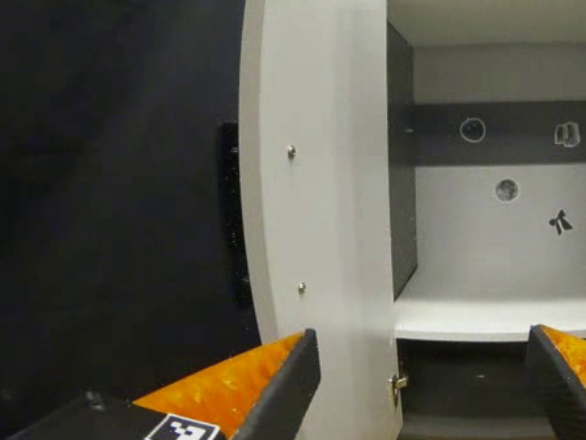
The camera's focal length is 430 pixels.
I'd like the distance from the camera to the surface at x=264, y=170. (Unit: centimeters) 23.6 cm.
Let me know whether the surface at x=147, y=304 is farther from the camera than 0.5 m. Yes.
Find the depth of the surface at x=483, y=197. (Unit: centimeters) 65.4 cm.
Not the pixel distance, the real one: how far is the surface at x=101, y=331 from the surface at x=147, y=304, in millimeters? 152 mm.
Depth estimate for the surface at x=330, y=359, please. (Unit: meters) 0.314 m.
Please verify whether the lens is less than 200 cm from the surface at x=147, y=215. Yes.
